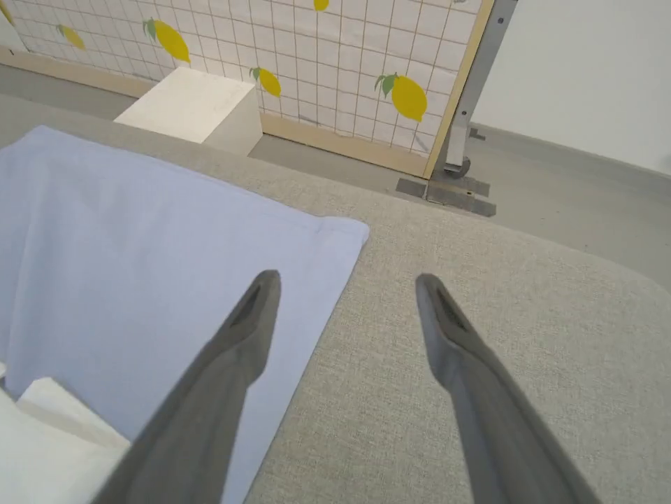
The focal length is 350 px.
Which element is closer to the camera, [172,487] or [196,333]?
[172,487]

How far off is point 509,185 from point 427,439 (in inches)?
31.87

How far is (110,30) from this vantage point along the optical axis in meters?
0.844

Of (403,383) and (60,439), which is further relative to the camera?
(403,383)

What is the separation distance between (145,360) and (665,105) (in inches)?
41.70

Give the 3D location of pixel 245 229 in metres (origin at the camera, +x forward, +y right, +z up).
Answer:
(0.321, -0.083, 0.021)

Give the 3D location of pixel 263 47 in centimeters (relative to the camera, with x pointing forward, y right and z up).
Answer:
(74.8, -15.5, 44.8)

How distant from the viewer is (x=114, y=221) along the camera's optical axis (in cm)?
31.3

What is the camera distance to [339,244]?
1.047ft

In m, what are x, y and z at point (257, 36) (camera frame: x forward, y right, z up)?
(0.733, -0.166, 0.464)

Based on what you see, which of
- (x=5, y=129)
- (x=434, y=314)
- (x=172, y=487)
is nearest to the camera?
(x=172, y=487)

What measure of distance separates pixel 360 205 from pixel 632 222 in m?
0.839

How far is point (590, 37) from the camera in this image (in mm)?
679

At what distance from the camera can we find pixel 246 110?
834 millimetres

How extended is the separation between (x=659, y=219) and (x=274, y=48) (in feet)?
3.287

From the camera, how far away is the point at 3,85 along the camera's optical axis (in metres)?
1.023

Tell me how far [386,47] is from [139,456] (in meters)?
0.759

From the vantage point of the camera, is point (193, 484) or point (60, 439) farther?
point (60, 439)

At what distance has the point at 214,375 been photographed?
2.80 inches

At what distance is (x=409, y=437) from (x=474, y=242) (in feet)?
0.629

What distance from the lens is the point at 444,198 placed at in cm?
84.9

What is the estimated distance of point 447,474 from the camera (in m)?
0.220

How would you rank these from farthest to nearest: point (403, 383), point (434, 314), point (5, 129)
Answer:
point (5, 129) → point (403, 383) → point (434, 314)
